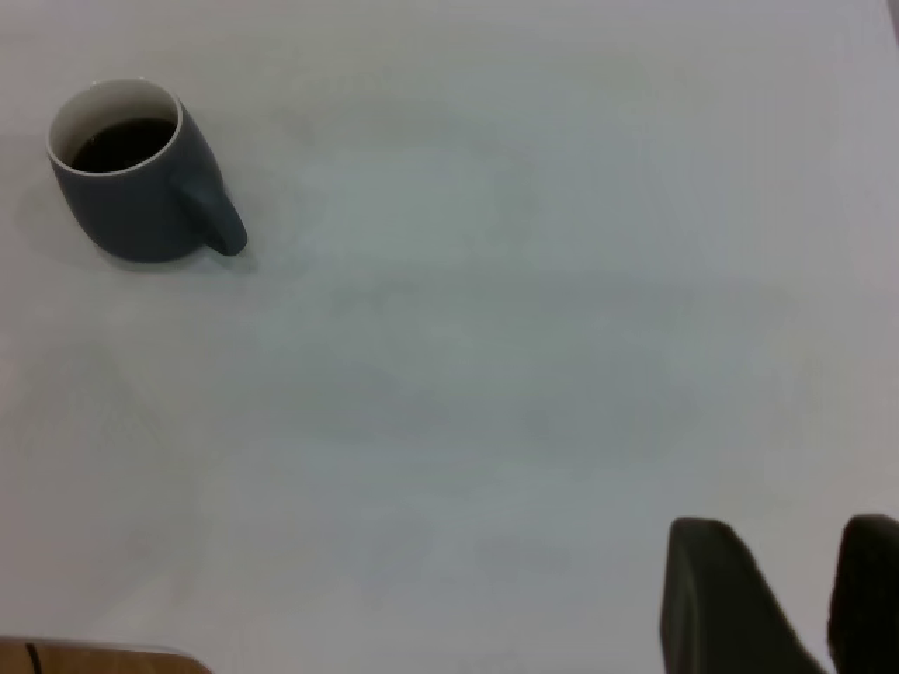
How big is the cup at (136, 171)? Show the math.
Real span ≈ 12.8 cm
Edge pixels: (93, 84), (179, 257)
Span in the image = √((179 − 93)² + (257 − 84)²) = 193 px
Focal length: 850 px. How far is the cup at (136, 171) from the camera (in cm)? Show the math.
Depth = focal length × real span / span in the image = 850 × 12.8 / 193 = 56.4 cm
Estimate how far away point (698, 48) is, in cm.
75.4
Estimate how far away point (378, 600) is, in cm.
52.0
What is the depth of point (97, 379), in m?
0.59
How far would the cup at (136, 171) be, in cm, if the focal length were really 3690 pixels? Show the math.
Depth = focal length × real span / span in the image = 3690 × 12.8 / 193 = 244.7 cm
